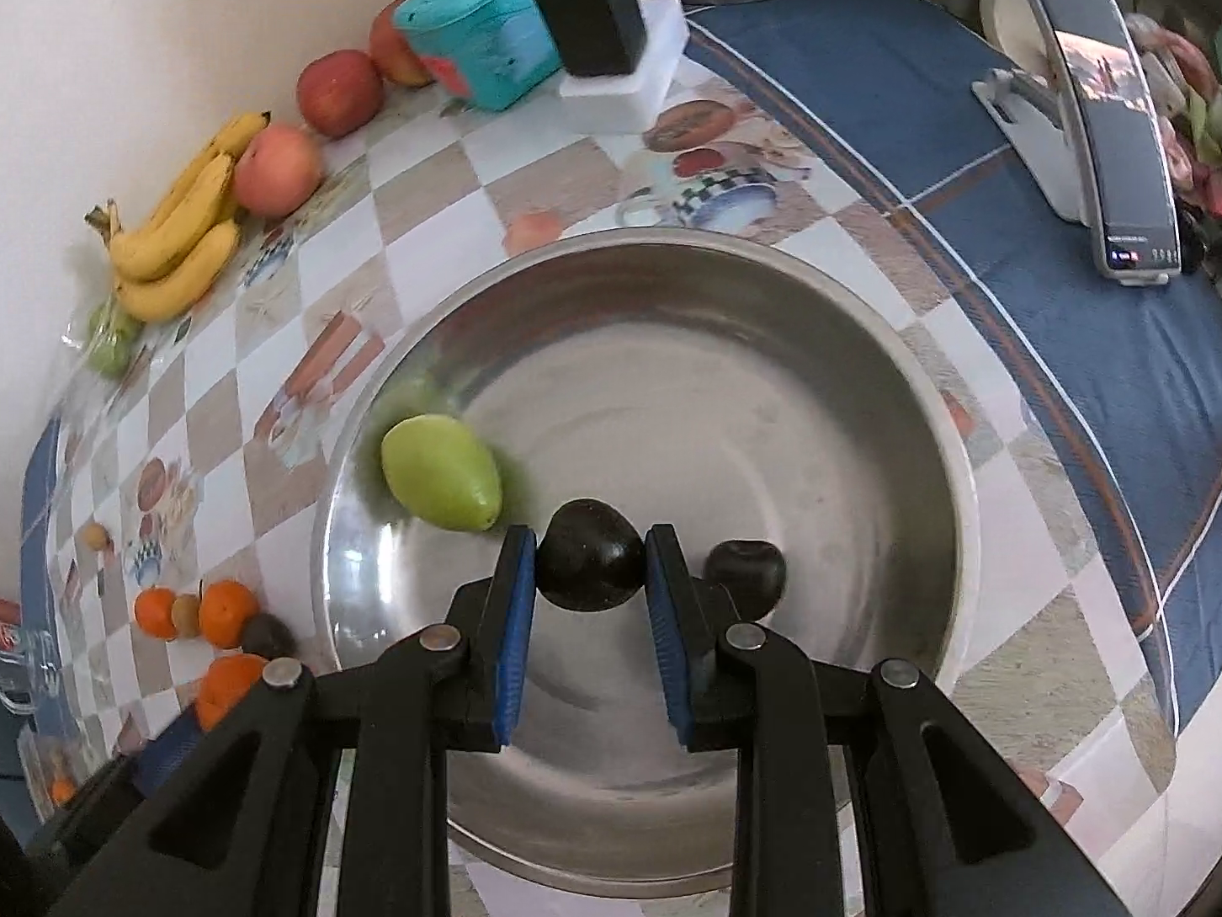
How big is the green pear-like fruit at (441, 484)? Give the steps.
Physical span: about 4.0 cm
Opposite edges: (441, 415), (441, 527)
Apparent span = 527 - 415 = 112 px
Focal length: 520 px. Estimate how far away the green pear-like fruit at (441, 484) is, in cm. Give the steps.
Depth = focal length * physical span / apparent span = 520 * 4.0 / 112 = 18.6 cm
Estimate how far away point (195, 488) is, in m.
0.262
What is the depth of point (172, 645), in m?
0.230
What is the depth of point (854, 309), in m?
0.147
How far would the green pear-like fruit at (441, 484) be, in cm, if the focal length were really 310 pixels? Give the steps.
Depth = focal length * physical span / apparent span = 310 * 4.0 / 112 = 11.1 cm
